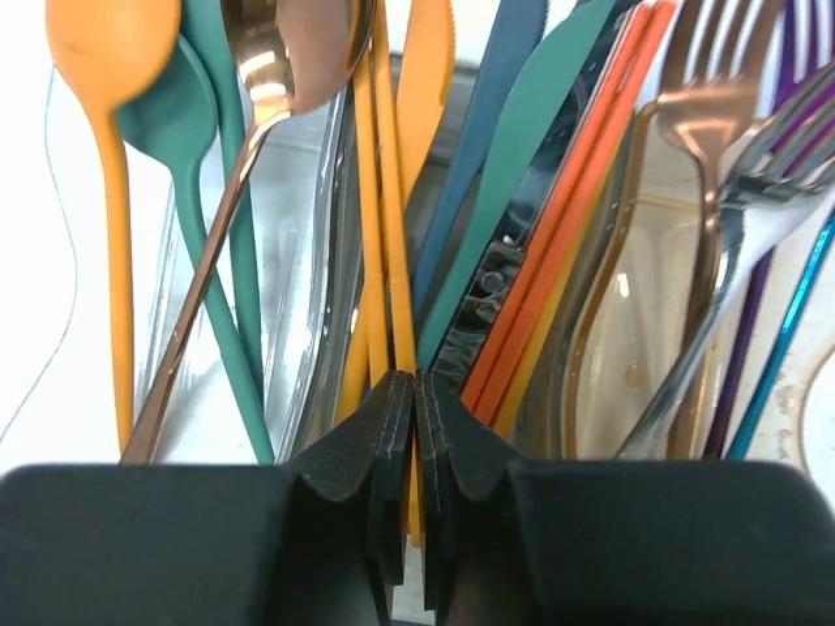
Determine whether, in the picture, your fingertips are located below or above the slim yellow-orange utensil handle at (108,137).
below

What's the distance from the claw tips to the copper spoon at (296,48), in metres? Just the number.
0.089

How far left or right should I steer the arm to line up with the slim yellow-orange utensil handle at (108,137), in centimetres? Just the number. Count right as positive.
-8.1

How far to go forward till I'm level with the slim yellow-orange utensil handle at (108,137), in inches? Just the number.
1.7

